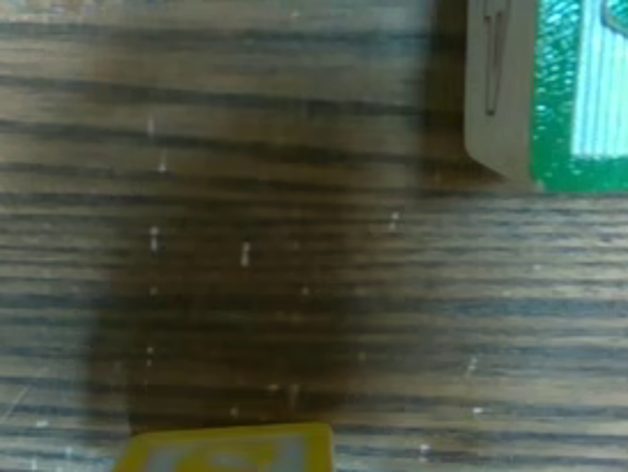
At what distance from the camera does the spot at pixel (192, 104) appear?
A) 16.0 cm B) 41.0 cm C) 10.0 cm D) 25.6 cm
C
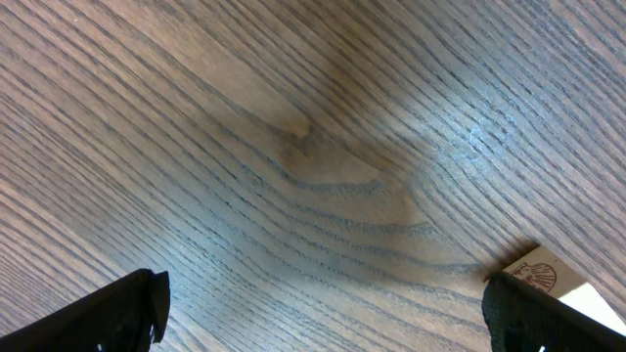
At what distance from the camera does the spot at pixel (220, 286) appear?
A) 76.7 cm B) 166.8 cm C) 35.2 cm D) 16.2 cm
D
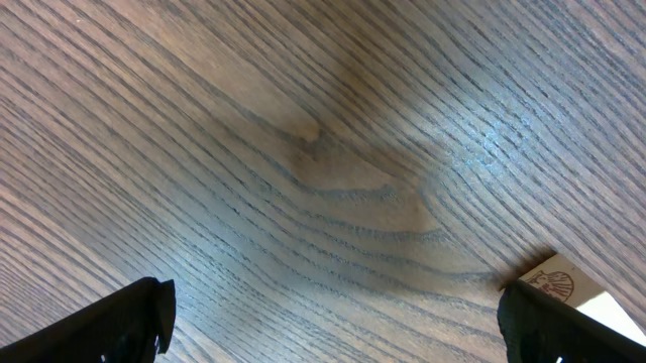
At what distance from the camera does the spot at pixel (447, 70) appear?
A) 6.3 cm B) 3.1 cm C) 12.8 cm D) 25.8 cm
C
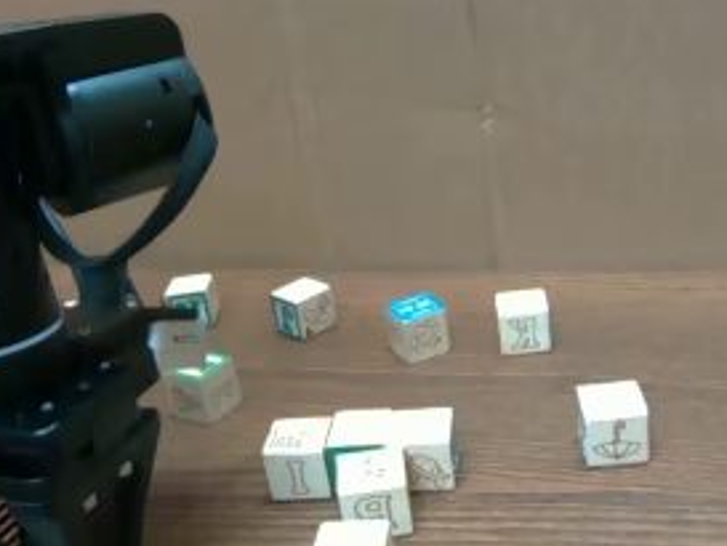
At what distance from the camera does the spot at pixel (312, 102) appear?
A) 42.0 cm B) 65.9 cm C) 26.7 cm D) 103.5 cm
B
